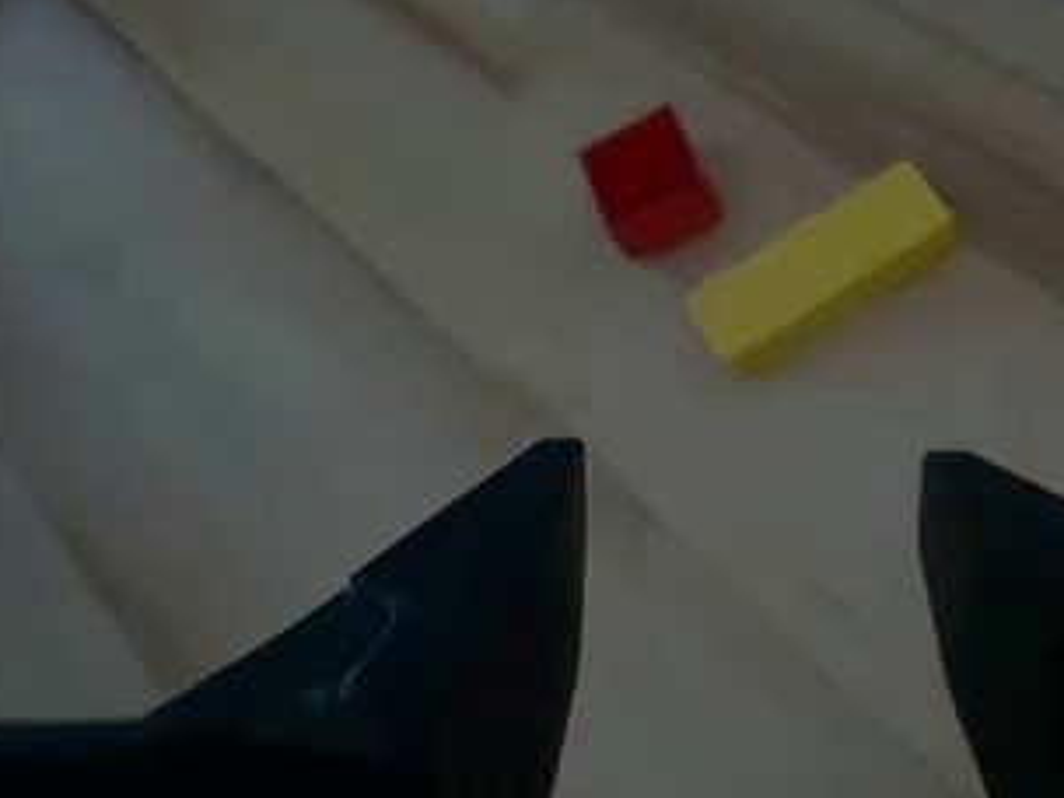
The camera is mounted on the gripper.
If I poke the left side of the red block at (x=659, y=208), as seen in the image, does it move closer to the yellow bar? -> yes
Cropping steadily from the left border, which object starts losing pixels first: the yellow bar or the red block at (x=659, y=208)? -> the red block
